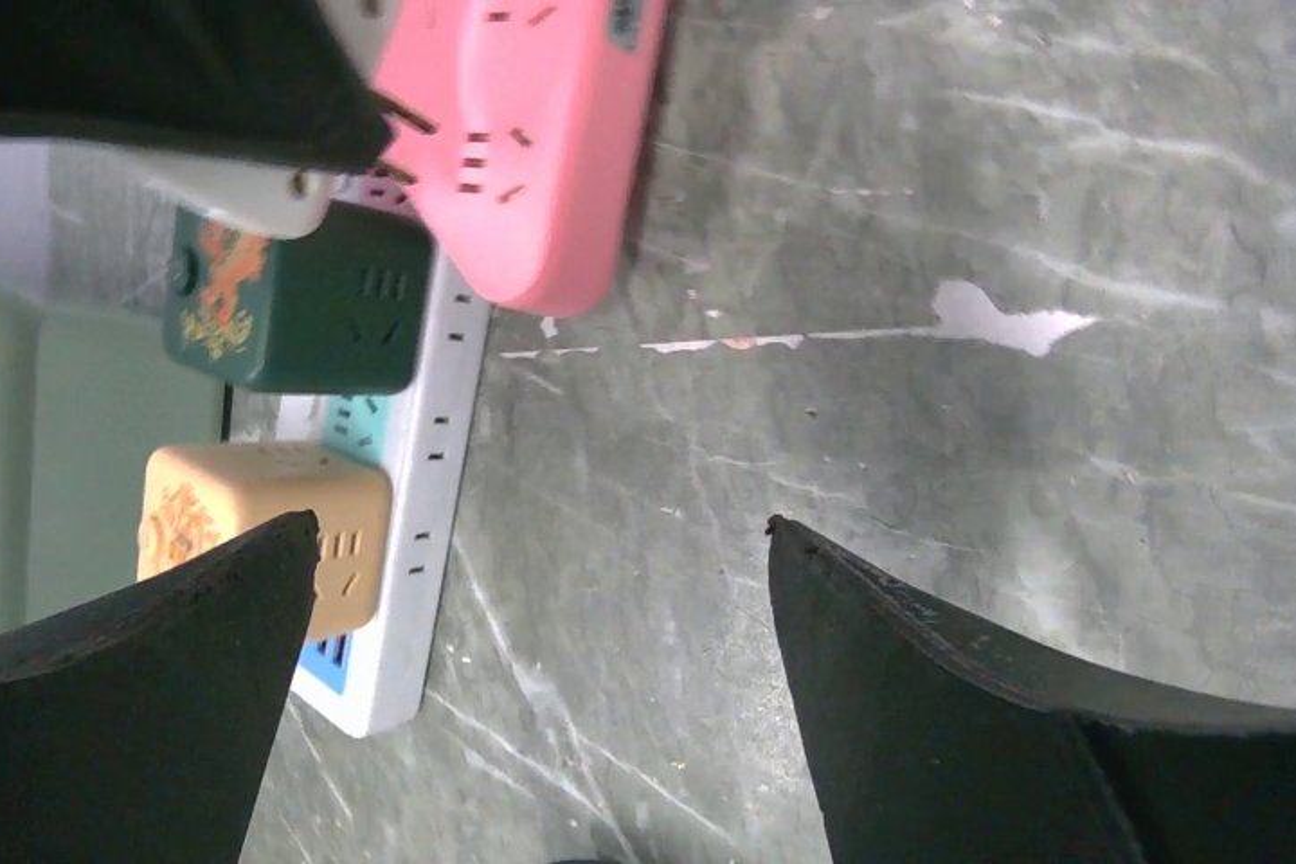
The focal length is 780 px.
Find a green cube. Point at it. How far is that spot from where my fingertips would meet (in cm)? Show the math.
Where the fingertips would meet: pixel (540, 528), depth ≈ 14.9 cm
Green cube: pixel (296, 314), depth ≈ 21.2 cm
Ahead = object depth - fingertip depth = 21.2 - 14.9 = 6.3 cm
Right of the fingertips ≈ -6.9 cm
Down from the fingertips ≈ -5.1 cm
Straight-line distance = √(ahead² + right² + down²) = √(6.3² + (-6.9)² + (-5.1)²) = 10.6 cm
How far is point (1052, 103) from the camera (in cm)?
17.0
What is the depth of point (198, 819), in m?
0.102
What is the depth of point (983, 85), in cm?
17.8
